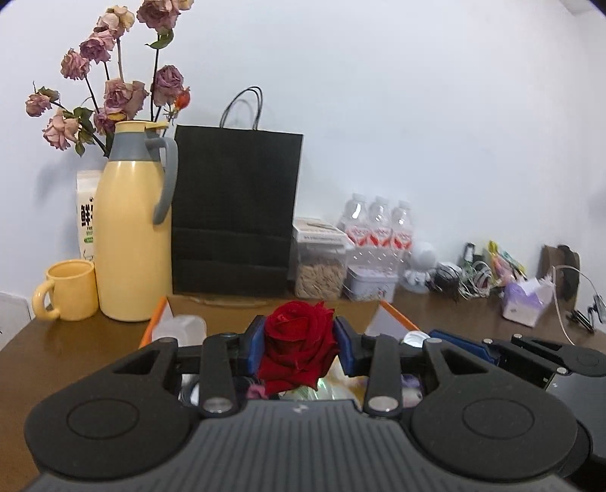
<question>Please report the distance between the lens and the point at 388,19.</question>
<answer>About 55.0 centimeters</answer>
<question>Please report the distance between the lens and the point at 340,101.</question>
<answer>About 60.5 centimeters</answer>
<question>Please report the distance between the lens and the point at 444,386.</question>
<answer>About 6.3 centimeters</answer>
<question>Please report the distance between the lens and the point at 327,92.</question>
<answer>About 59.4 centimeters</answer>
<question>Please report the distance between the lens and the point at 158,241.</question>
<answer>About 39.6 centimeters</answer>
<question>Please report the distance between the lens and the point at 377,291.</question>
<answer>About 60.1 centimeters</answer>
